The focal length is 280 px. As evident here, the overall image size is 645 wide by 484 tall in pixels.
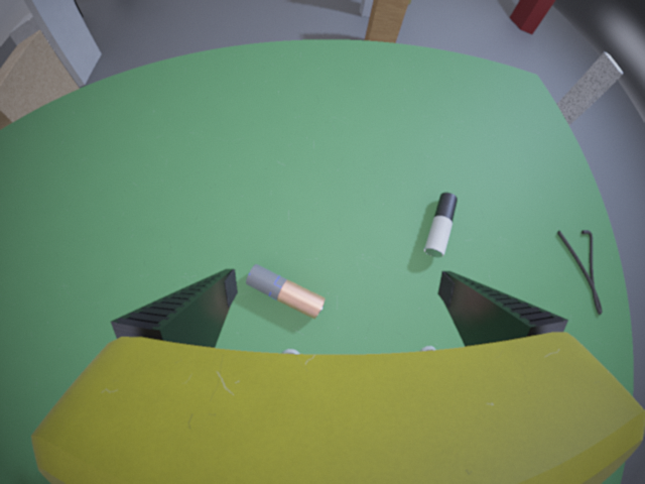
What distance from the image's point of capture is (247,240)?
0.272 metres

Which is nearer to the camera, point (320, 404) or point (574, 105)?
point (320, 404)

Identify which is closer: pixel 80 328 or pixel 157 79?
pixel 80 328

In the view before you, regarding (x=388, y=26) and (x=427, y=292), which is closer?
(x=427, y=292)

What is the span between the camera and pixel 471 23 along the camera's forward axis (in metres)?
1.538

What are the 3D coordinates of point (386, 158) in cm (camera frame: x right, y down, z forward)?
(7.4, -9.6, 31.3)

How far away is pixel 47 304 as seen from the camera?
0.227m

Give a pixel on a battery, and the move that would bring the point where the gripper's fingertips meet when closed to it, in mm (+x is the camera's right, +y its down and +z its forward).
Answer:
[441,225], offset (112, -38, 127)

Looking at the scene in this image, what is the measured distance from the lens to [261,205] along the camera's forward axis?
0.933ft

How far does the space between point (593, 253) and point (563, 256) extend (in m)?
0.091

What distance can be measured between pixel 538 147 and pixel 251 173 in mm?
441

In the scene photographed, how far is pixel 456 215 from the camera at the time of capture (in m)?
0.299

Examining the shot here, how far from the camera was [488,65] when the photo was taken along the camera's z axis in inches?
16.05

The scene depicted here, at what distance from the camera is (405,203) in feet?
0.978

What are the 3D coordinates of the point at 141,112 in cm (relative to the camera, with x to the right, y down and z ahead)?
(-25.3, -18.1, 31.3)

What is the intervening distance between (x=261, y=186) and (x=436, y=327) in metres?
0.231

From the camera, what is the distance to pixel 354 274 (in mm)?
271

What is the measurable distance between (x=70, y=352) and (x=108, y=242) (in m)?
0.140
